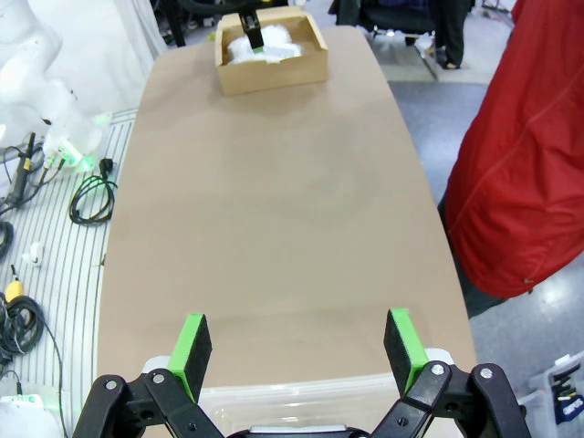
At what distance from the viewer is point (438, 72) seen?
209.1cm

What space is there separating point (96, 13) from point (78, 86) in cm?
53.7

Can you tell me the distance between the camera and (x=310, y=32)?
0.744m

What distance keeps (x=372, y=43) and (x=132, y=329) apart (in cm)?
258.9

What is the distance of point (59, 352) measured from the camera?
58.5 centimetres

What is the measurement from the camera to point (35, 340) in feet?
1.920

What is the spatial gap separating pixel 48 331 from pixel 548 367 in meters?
1.915

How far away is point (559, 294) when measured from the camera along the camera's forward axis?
1304 millimetres

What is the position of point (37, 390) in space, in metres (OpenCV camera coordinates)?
(-0.583, 0.375, 0.529)

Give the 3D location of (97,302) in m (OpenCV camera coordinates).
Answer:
(-0.435, 0.170, 0.639)

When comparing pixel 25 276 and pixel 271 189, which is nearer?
pixel 271 189

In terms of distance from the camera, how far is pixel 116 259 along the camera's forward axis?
53.7 cm

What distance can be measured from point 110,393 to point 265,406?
0.374m

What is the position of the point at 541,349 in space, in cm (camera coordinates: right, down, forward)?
(119.6, 58.9, 119.4)

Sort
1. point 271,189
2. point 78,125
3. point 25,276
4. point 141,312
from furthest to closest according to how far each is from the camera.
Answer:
point 78,125 > point 25,276 > point 271,189 > point 141,312

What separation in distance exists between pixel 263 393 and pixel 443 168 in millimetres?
1677

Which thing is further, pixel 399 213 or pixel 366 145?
pixel 366 145

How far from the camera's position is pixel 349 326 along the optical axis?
1.515ft

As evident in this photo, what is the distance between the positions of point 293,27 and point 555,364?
169.1 centimetres

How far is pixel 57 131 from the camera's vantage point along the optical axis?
72.7 cm

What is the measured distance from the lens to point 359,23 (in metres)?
2.106

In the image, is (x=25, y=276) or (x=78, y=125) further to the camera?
(x=78, y=125)

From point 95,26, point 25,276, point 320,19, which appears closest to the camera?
point 25,276
